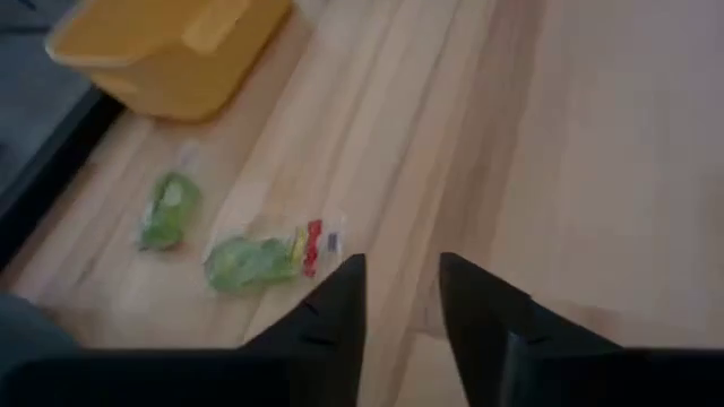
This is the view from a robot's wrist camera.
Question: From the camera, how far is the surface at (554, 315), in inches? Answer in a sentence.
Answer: Looking through the camera, the surface at (554, 315) is about 2.6 inches away.

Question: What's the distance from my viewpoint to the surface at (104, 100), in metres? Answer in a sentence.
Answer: From the lens, the surface at (104, 100) is about 0.262 metres away.

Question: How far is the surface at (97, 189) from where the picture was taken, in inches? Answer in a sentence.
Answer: The range from the camera to the surface at (97, 189) is 9.3 inches.

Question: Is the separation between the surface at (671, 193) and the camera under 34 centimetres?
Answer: Yes.

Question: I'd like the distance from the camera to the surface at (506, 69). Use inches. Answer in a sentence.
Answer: The distance from the camera to the surface at (506, 69) is 7.6 inches.

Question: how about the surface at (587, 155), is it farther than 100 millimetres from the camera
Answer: Yes.

